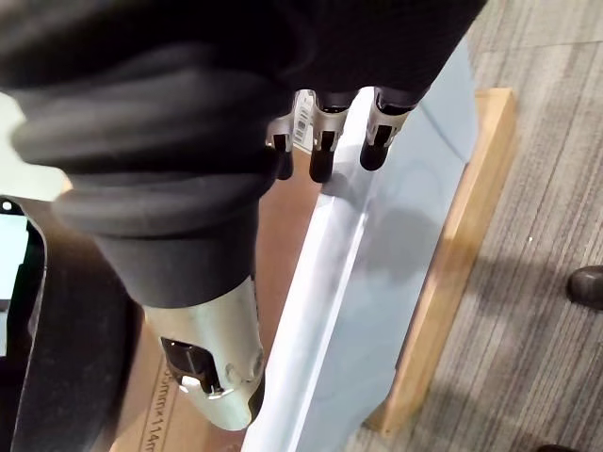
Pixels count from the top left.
Checking point <379, 402> against point <542, 194>, the farther from the camera turns out to be point <542, 194>.
The distance from the camera to point <25, 58> comes out to 36 mm.
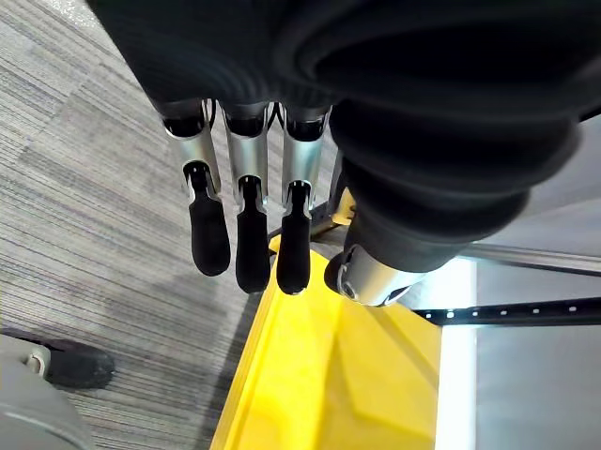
Checking point <256, 367> against point <56, 48>, the farther from the camera turns out to be point <56, 48>.
The distance from the camera to point <19, 19> comes out to 524 mm.
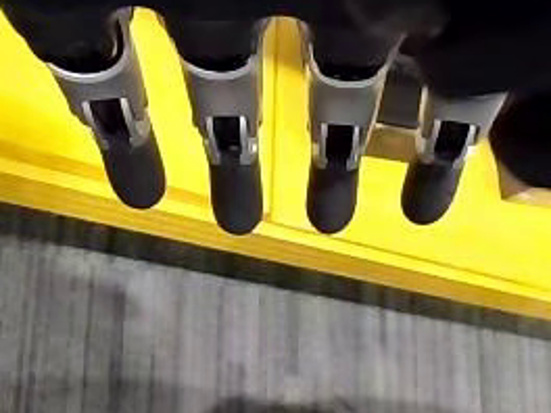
Checking point <289, 230> against point <318, 382>, the farther from the camera turns out to be point <318, 382>.
The distance from the camera to point <245, 199> comes out to 181 mm.
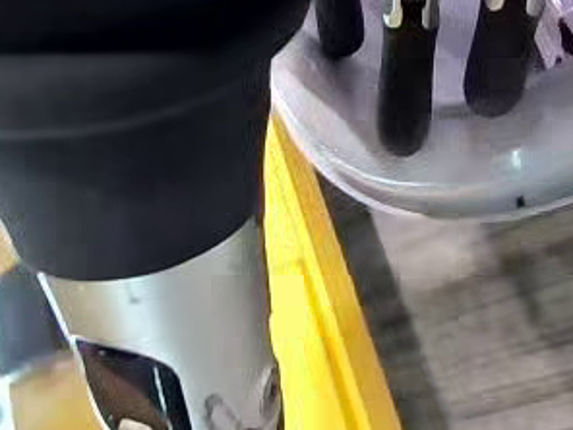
Checking point <271, 355> against point <426, 155>, the farther from the camera turns out to be point <426, 155>.
The distance from the camera to point <324, 227> comes out to 541 mm.
